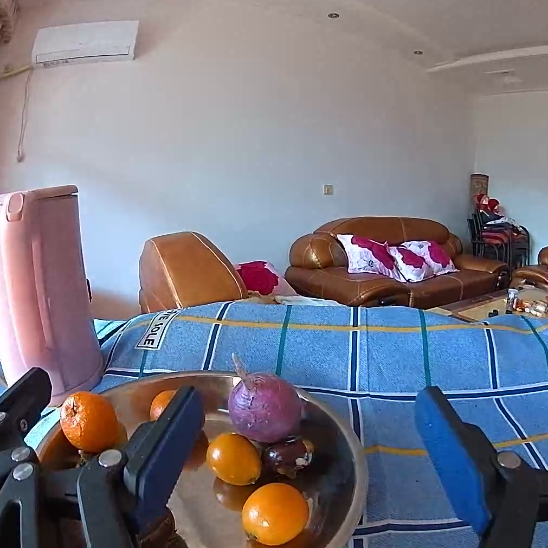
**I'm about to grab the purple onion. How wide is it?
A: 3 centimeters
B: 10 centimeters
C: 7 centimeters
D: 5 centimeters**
D: 5 centimeters

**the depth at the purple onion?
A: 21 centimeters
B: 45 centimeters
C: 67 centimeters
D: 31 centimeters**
A: 21 centimeters

